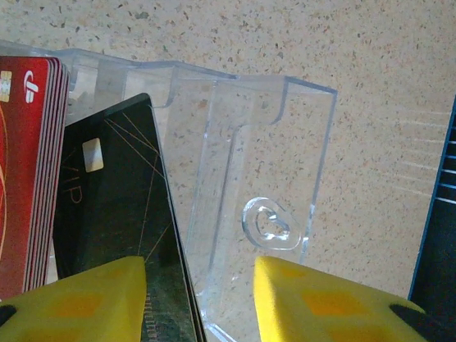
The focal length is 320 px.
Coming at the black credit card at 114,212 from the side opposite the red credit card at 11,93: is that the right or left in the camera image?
Right.
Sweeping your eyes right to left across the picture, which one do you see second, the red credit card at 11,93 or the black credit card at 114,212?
The red credit card.
